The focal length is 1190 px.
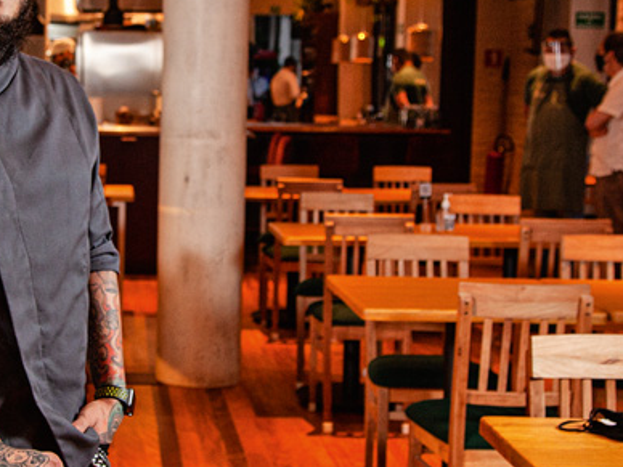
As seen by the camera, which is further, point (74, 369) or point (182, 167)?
point (182, 167)

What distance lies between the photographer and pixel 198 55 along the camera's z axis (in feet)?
20.2

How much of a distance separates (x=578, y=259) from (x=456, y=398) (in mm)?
1460

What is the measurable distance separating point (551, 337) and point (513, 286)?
70 centimetres

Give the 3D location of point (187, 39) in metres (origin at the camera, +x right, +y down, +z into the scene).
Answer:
(-0.65, -1.02, 6.17)

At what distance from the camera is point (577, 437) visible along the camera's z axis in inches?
110

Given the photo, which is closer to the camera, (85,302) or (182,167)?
(85,302)

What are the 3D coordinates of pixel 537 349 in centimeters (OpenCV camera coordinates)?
(55, 28, 308)

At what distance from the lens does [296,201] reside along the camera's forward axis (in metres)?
8.25

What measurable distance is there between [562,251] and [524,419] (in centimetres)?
213

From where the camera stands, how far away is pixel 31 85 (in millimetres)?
1855

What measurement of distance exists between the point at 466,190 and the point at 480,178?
6.11 meters

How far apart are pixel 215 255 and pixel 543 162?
268cm

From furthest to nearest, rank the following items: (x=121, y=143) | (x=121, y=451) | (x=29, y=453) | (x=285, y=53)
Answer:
(x=285, y=53), (x=121, y=143), (x=121, y=451), (x=29, y=453)

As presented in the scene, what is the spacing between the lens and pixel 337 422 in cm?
578

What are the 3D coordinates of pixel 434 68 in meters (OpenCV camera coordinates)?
(1.47, -2.01, 14.67)

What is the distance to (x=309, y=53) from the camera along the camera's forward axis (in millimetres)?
18638

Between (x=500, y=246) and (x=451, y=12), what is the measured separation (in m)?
7.44

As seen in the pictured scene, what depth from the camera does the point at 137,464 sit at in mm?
4999

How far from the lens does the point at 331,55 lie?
17.6 m

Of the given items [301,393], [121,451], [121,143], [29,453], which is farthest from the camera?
[121,143]

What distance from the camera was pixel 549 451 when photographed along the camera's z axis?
2662mm

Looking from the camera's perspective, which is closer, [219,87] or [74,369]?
[74,369]
